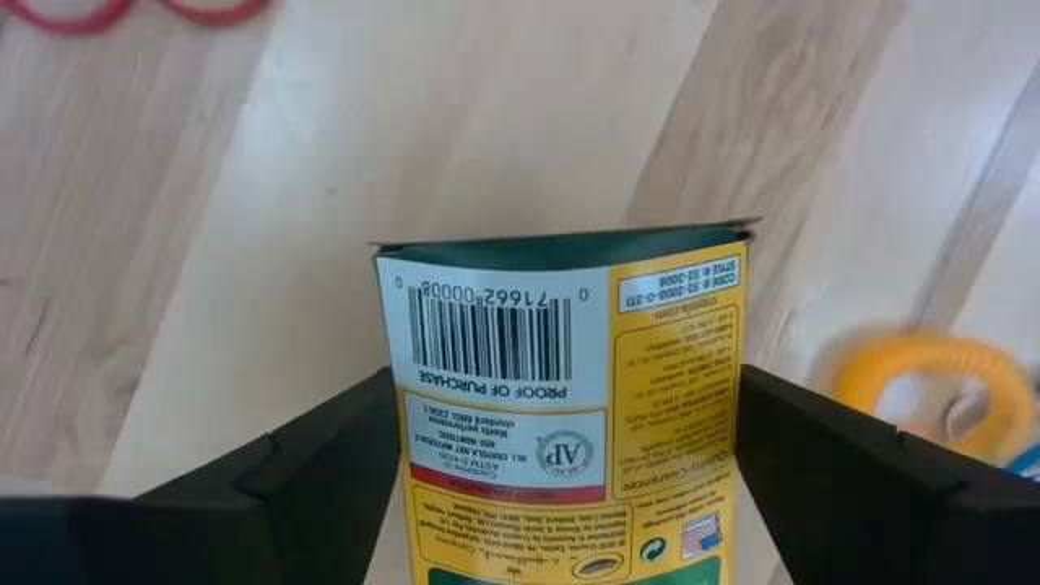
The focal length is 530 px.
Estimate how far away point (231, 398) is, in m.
0.119
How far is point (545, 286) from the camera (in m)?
0.079
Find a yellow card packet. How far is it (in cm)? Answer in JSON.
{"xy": [561, 413], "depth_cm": 8.5}
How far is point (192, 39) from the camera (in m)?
0.106
